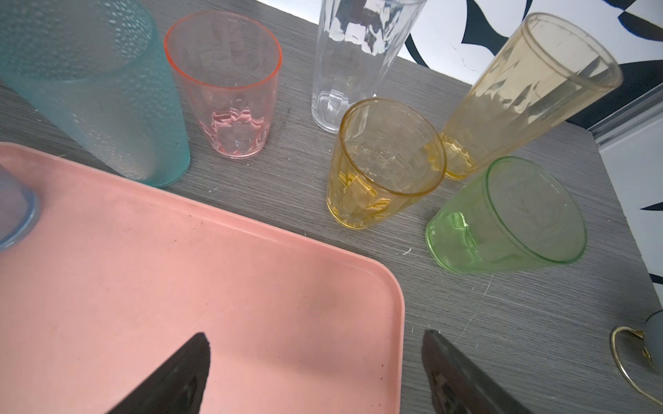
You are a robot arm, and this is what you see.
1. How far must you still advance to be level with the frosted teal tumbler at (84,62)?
12.6 cm
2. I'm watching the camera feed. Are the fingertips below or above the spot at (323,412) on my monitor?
Above
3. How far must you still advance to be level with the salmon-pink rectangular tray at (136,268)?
8.4 cm
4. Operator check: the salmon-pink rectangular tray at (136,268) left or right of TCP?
Left
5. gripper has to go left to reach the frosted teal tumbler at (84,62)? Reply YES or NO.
YES
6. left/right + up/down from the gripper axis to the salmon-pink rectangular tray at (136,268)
14.0 cm to the left, 3.4 cm down
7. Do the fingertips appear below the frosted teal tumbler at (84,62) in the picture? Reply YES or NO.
YES
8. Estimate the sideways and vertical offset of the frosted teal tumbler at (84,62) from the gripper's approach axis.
15.9 cm to the left, 10.0 cm up
